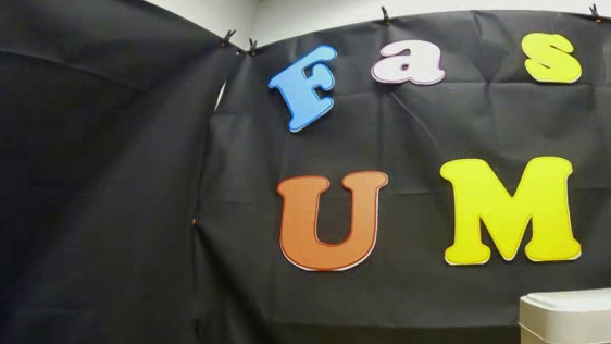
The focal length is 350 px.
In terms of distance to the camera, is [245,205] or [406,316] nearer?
[406,316]

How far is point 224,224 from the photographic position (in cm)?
95.4

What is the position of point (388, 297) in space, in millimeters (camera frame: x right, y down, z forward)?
(197, 343, 769)

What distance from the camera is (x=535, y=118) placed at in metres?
0.850

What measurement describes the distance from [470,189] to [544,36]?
75.1 centimetres

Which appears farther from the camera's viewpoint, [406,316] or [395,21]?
[395,21]

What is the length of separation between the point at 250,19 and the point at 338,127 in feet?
3.456

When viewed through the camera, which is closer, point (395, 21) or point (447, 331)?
point (447, 331)

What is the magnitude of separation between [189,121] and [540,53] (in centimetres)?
115.3

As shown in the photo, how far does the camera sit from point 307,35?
1.298 meters

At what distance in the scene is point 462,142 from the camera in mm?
885

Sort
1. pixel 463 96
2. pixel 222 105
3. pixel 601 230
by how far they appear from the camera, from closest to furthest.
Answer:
pixel 601 230
pixel 463 96
pixel 222 105

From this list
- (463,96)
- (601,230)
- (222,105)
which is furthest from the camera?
(222,105)

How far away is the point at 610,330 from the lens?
0.216 m

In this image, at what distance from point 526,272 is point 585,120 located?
572mm

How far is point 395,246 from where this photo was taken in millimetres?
825

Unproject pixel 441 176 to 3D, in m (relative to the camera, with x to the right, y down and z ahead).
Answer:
(0.354, 0.005, 0.867)

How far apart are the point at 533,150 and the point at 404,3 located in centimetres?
90.2

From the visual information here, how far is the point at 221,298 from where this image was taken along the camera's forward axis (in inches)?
35.66

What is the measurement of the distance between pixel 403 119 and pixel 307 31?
697mm

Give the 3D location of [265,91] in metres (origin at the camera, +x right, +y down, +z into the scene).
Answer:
(-0.149, -0.326, 1.209)

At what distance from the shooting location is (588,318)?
233 millimetres

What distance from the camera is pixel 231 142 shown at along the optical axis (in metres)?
1.079
